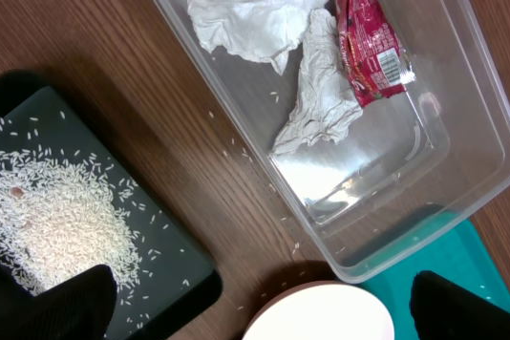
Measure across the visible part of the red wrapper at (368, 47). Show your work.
True span ≈ 5.4 cm
Endpoints: (342, 55), (397, 39)
Span in pixels = √((397 − 342)² + (55 − 39)²) = 57 px
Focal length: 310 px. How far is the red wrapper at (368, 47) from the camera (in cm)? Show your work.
Distance = focal length × true span ÷ span in pixels = 310 × 5.4 ÷ 57 = 29.4 cm
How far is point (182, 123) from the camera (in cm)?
30.8
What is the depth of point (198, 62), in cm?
29.5
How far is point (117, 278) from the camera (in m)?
0.326
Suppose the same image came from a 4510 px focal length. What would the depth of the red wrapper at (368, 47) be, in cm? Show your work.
Distance = focal length × true span ÷ span in pixels = 4510 × 5.4 ÷ 57 = 427.3 cm
